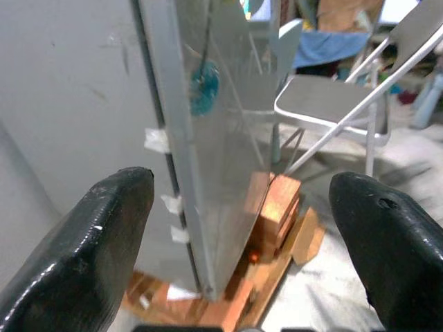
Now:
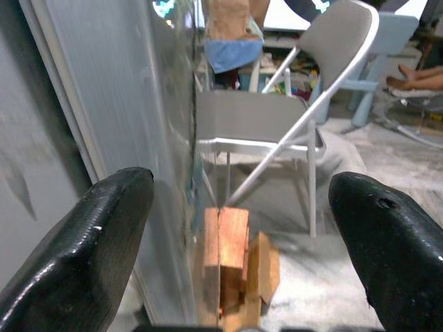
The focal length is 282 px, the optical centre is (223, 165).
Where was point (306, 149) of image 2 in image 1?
[366, 133]
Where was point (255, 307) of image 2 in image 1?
[284, 262]
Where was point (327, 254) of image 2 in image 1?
hidden
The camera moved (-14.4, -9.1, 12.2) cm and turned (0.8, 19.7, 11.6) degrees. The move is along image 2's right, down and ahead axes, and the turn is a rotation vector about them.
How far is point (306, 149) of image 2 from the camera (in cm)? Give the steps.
Match in image 1: (366, 133)
Lens distortion: small
Corrected for the turn = (366, 133) rotated by (-0.8, -19.7, -11.6) degrees = (251, 124)
Parallax in x = 251 - 306 = -55 px
Pixels from centre = 251 - 223 = 28 px
Depth = (focal length * move right - pixels from centre * move ahead) / parallax = (282 * (-14.4) - 28 * 12.2) / (-55) = (-4060.8 - 341.6) / (-55) = -4402.4 / (-55) = 80.0 cm
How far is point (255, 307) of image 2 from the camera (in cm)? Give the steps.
Match in image 1: (284, 262)
Lens distortion: small
Corrected for the turn = (284, 262) rotated by (-0.8, -19.7, -11.6) degrees = (205, 260)
Parallax in x = 205 - 255 = -50 px
Pixels from centre = 205 - 223 = -18 px
Depth = (focal length * move right - pixels from centre * move ahead) / parallax = (282 * (-14.4) - (-18) * 12.2) / (-50) = (-4060.8 - (-219.6)) / (-50) = -3841.2 / (-50) = 76.8 cm
